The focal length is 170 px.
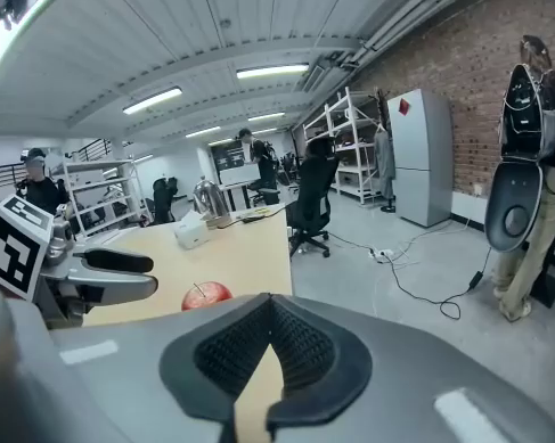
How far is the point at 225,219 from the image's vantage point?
2.419 feet

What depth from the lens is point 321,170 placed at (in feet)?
4.208

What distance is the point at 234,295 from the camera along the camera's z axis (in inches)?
12.33

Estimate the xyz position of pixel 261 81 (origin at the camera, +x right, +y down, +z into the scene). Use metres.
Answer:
(-0.336, -3.057, 3.078)

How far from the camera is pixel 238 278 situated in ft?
1.193

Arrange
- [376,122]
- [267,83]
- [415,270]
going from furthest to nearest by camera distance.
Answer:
[267,83], [376,122], [415,270]

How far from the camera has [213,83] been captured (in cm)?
269.7

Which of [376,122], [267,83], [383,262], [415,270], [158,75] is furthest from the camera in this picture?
[267,83]

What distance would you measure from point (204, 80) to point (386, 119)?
3.220m

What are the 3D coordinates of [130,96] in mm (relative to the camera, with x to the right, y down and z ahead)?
(-2609, -2186, 2006)

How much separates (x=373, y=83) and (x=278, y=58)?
169.2 centimetres

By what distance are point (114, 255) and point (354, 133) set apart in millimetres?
2994

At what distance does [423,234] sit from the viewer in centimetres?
156.5

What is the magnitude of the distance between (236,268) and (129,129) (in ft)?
17.687

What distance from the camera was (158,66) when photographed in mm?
1649

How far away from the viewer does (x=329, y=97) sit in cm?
366.5

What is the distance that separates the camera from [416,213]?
170.0 centimetres

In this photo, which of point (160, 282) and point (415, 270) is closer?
point (160, 282)

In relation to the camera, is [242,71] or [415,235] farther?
[242,71]

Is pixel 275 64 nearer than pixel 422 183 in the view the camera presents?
No

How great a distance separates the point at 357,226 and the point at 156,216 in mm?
2686

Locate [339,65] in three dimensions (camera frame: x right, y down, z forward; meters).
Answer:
(1.133, -2.784, 2.312)

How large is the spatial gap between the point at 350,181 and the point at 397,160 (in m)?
2.086
